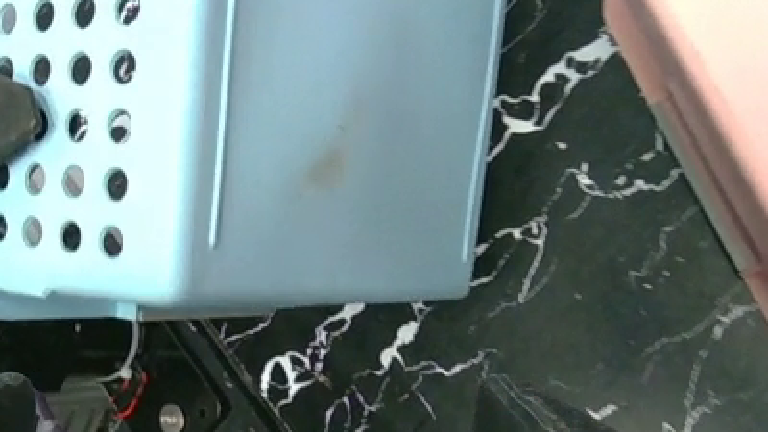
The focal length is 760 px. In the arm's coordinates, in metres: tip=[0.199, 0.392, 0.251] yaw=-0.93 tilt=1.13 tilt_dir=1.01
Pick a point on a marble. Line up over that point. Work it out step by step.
Marble: pixel (609, 304)
Spot straight below the gripper: (581, 389)
Offset right in the image: about 0.014 m
Offset up in the image: about 0.037 m
Image right, in the arm's axes = (cos(yaw), sin(yaw)) = (cos(-0.93), sin(-0.93)) = (0.598, -0.802)
Image up, in the arm's axes = (-sin(yaw), cos(yaw)) = (0.802, 0.598)
Move = offset right * image right + offset up * image up = 0.014 * (0.598, -0.802) + 0.037 * (0.802, 0.598) = (0.038, 0.011) m
Goal = tip + move = (0.199, 0.392) + (0.038, 0.011) = (0.237, 0.403) m
Distance to move = sqrt(0.038^2 + 0.011^2) = 0.040 m
Lined up to begin with (within 0.02 m)? 0.040 >= 0.02, so no
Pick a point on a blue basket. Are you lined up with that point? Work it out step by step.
Blue basket: pixel (250, 22)
Spot straight below the gripper: (581, 389)
Offset right in the image: about -0.022 m
Offset up in the image: about 0.094 m
Image right, in the arm's axes = (cos(yaw), sin(yaw)) = (cos(-0.93), sin(-0.93)) = (0.598, -0.802)
Image up, in the arm's axes = (-sin(yaw), cos(yaw)) = (0.802, 0.598)
Move = offset right * image right + offset up * image up = -0.022 * (0.598, -0.802) + 0.094 * (0.802, 0.598) = (0.062, 0.074) m
Goal = tip + move = (0.199, 0.392) + (0.062, 0.074) = (0.261, 0.466) m
Distance to move = sqrt(0.062^2 + 0.074^2) = 0.097 m
Lined up (within 0.02 m)? 0.097 >= 0.02, so no
